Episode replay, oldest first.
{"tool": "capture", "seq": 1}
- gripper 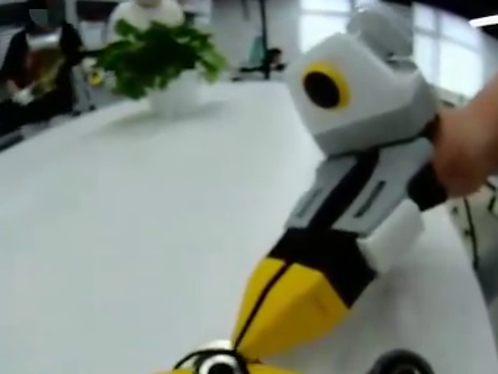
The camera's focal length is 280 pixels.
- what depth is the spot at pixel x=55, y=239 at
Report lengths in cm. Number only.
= 22.9
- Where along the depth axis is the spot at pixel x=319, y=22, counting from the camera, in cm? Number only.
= 415.3
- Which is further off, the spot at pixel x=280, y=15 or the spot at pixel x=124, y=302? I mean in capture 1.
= spot at pixel x=280, y=15
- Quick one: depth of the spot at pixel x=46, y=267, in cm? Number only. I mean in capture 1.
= 19.2
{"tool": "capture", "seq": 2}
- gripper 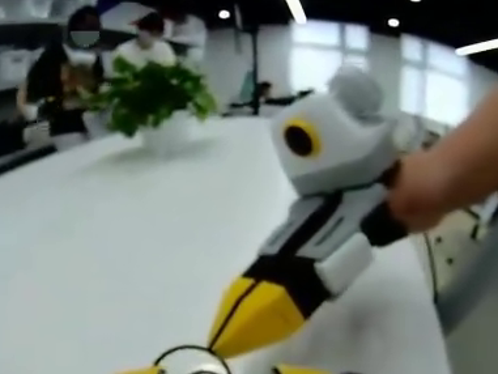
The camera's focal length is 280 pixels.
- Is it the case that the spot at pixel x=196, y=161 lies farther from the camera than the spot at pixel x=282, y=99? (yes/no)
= no
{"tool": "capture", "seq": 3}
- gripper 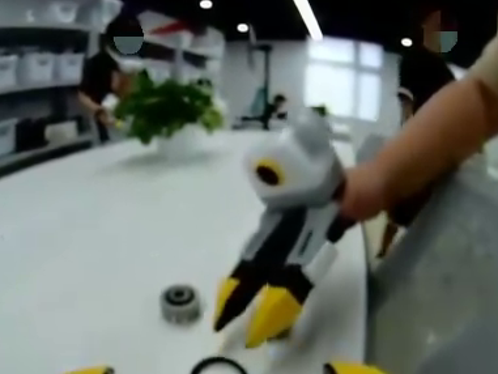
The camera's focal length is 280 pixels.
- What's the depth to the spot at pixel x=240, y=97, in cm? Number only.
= 507.9
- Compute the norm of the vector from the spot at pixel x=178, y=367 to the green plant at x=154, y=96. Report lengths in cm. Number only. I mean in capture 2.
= 66.7
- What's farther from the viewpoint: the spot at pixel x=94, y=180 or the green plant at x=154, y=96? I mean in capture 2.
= green plant at x=154, y=96
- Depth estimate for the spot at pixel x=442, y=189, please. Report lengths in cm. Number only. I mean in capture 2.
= 16.9
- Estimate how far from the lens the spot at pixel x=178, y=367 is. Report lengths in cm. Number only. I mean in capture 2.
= 16.1
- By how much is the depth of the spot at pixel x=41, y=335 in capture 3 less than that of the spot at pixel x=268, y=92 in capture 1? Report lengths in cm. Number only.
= 96.8
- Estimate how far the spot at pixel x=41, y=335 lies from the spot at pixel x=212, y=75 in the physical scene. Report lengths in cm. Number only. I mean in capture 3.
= 460.1
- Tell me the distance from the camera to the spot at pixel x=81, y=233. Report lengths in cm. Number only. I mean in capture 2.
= 33.7
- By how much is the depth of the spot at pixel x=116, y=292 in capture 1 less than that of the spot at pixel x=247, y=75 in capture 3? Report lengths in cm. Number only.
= 477.9
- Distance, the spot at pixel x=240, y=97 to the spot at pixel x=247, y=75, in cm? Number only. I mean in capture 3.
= 46.1
